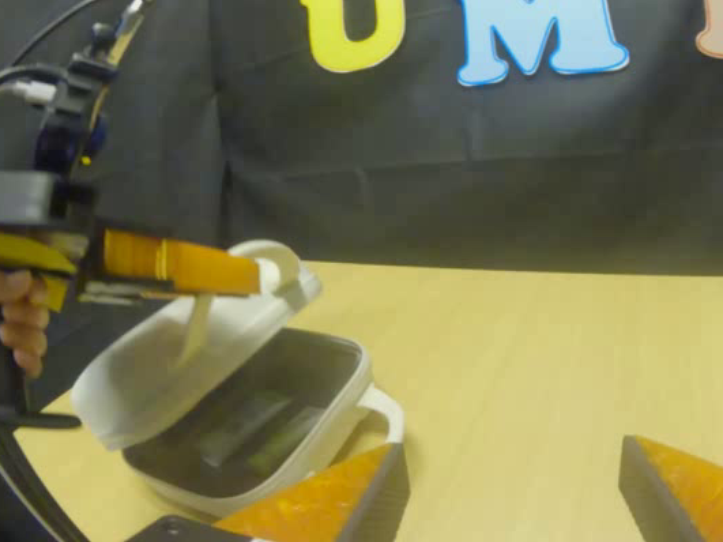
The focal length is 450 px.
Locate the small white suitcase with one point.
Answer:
(153, 386)

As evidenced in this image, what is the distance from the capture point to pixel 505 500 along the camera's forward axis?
323 mm

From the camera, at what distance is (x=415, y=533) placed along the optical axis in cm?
31.9

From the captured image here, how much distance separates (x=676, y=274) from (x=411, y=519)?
2.337ft

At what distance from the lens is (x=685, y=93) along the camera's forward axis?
554 millimetres

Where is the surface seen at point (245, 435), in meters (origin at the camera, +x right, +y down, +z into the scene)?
(-0.151, 0.214, 0.476)

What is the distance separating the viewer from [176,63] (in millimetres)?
1161

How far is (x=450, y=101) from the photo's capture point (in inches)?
33.35

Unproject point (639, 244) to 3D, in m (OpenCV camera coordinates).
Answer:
(0.525, -0.057, 0.710)

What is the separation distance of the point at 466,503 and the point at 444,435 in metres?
0.100

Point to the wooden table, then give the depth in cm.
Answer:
[588,372], 43.9 cm

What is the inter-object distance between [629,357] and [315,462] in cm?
37.7

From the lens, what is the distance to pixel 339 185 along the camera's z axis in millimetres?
1084

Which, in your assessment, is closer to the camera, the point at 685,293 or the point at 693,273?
the point at 685,293

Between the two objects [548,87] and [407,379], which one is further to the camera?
[548,87]

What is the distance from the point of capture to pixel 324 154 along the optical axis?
1.082 metres

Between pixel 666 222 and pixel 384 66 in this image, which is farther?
pixel 384 66

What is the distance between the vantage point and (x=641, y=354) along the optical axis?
1.411 ft

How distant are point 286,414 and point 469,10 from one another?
0.898m
